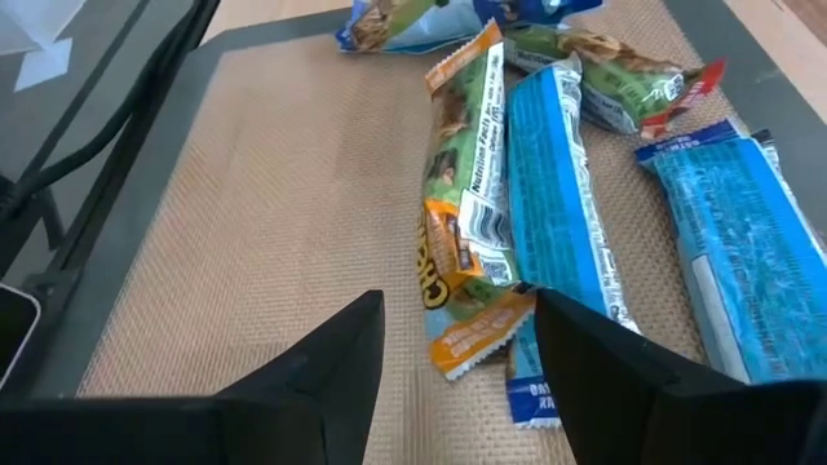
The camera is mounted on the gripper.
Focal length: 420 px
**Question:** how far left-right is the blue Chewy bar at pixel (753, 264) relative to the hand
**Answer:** right by 8 centimetres

